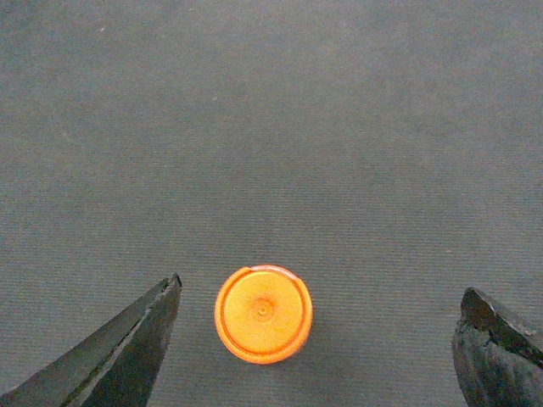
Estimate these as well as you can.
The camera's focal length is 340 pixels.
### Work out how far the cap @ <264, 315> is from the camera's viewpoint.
About 7 in

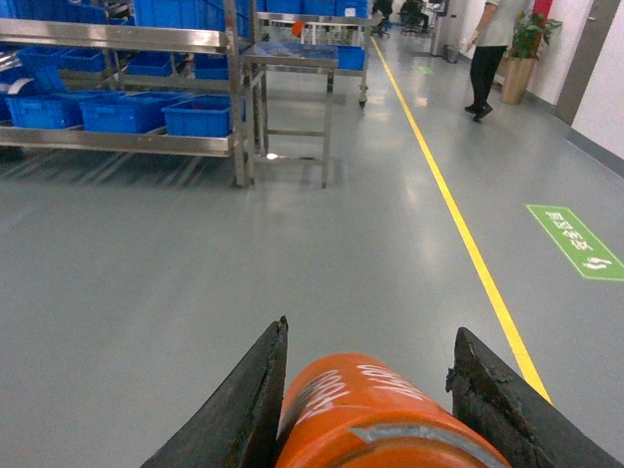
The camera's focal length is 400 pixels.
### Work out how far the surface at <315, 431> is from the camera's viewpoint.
About 3 in

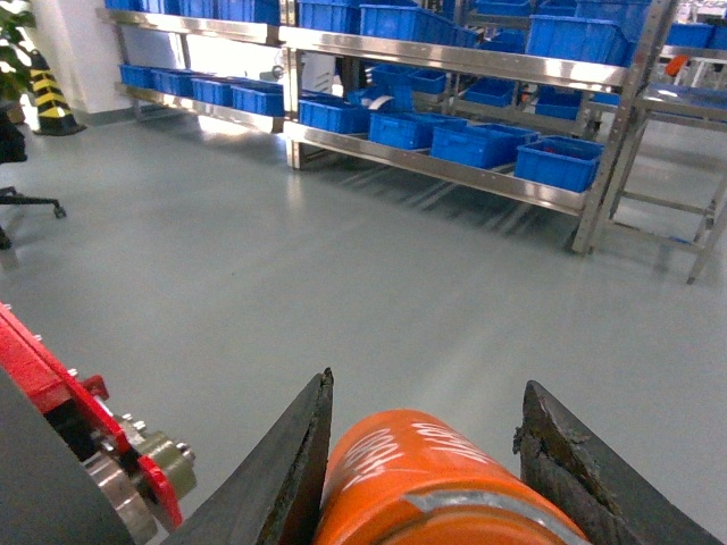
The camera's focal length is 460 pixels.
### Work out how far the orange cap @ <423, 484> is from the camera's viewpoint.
About 3 in

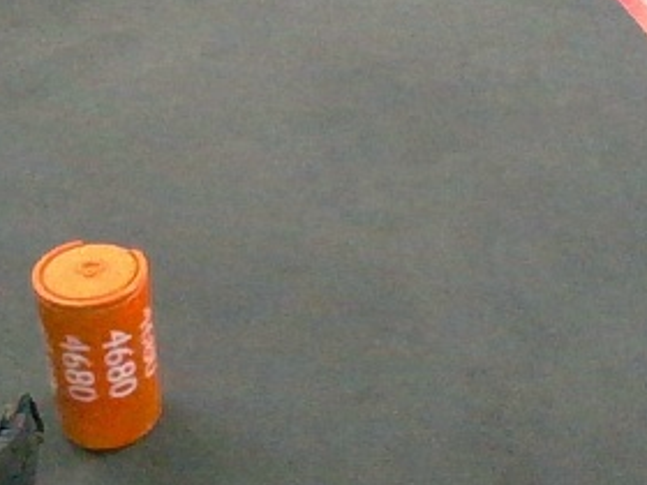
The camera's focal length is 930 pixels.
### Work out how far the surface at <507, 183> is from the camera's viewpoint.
About 25 in

